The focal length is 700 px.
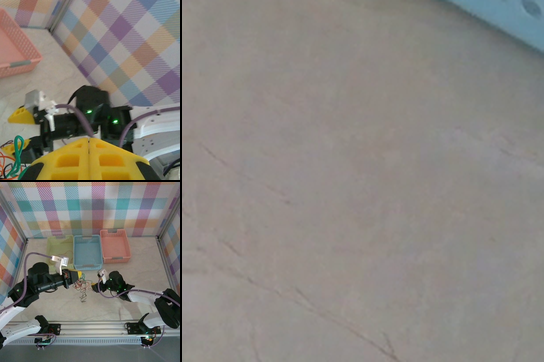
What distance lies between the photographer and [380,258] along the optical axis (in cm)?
22.4

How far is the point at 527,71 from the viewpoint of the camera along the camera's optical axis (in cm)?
25.7

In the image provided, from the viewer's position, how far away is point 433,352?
20.5 cm

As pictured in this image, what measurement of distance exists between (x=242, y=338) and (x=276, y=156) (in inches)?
2.73

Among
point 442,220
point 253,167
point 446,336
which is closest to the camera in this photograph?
point 446,336

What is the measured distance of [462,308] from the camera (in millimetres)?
211

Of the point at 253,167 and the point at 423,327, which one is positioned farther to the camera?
the point at 253,167

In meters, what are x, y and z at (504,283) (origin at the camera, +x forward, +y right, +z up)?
(0.214, 0.042, -0.031)

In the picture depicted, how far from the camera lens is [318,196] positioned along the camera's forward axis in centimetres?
24.0

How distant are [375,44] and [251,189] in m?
0.078

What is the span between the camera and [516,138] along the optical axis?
0.242 m

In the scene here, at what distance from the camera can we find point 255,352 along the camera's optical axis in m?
0.212

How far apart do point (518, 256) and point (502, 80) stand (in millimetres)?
72

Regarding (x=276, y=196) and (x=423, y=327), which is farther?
(x=276, y=196)

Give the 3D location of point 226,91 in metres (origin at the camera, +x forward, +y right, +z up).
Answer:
(0.274, -0.055, 0.036)

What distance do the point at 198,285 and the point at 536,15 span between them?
0.146 m

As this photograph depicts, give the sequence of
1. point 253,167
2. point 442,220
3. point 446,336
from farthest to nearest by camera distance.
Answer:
point 253,167, point 442,220, point 446,336

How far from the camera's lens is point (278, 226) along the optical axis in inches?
9.29

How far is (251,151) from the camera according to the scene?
256 mm

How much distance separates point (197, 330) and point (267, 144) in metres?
0.074

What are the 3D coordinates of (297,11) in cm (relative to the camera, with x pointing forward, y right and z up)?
(29.3, -2.8, 7.2)
